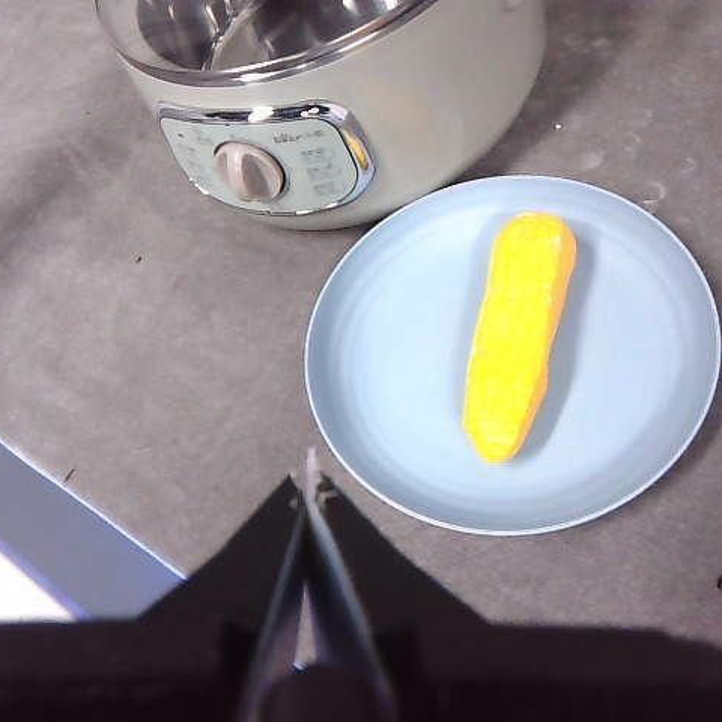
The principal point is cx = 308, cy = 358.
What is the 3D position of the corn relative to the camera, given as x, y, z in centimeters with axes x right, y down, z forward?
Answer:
(11.2, -5.4, 33.6)
